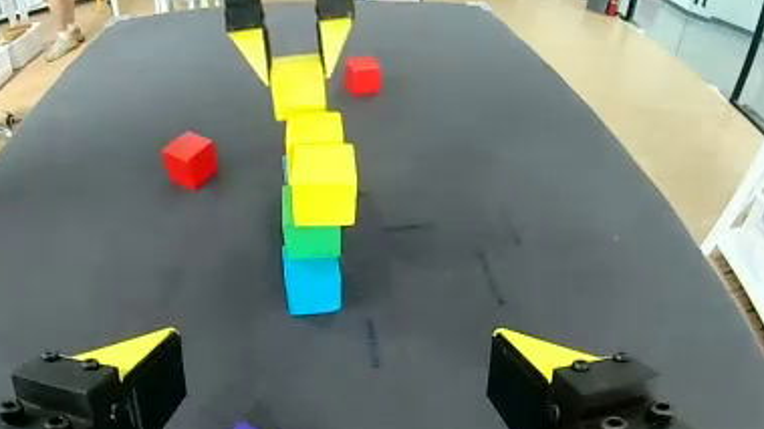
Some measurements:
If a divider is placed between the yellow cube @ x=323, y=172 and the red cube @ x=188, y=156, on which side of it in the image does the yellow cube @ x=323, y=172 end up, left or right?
right
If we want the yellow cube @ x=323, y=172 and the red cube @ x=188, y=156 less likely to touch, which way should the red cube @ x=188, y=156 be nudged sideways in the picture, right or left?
left
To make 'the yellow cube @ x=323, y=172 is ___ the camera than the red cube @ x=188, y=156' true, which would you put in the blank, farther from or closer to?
closer to
